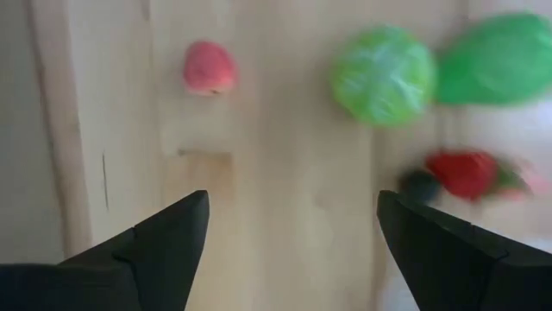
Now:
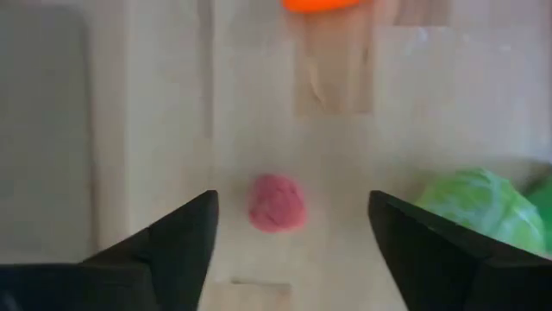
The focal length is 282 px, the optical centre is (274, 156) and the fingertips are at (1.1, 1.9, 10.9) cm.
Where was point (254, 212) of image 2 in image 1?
[187, 72]
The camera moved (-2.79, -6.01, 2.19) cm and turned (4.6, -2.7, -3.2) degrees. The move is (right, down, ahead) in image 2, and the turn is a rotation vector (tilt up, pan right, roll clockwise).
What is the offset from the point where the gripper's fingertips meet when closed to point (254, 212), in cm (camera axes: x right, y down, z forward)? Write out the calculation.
Match in image 1: (187, 72)
Lens distortion: small
Corrected for the turn = (187, 72) rotated by (-4.6, 2.7, 3.2) degrees = (207, 93)
Disparity in y = 93 - 212 = -119 px
Pixels from centre = 93 - 156 = -63 px
Depth = (focal length · move down - pixels from centre · move ahead) / disparity = (282 · (-6.01) - (-63) · 2.19) / (-119) = (-1694.82 - (-137.97)) / (-119) = -1556.85 / (-119) = 13.1 cm
Right of the camera = (x - centre x) · depth / focal length = (254 - 274) · 13.1 / 282 = -0.9 cm
Down from the camera = (y - centre y) · depth / focal length = (212 - 156) · 13.1 / 282 = 2.6 cm
From the fingertips = (right, down, depth) - fingertips = (-0.9, 2.6, 13.1) - (1.1, 1.9, 10.9) = (-2.0, 0.7, 2.2) cm
Would closing now pinch that exact spot? no
